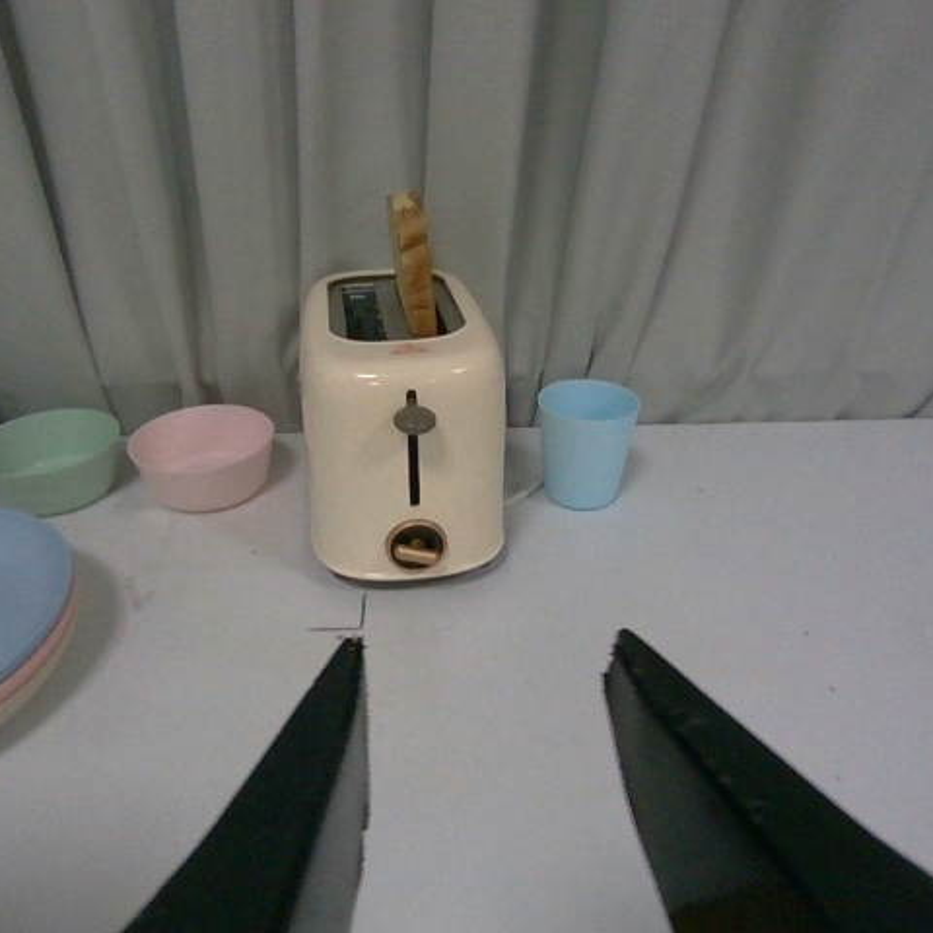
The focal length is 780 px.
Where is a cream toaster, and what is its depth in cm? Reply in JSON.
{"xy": [403, 413], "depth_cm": 44.2}
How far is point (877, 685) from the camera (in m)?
0.44
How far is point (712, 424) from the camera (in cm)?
72.5
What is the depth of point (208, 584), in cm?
53.6
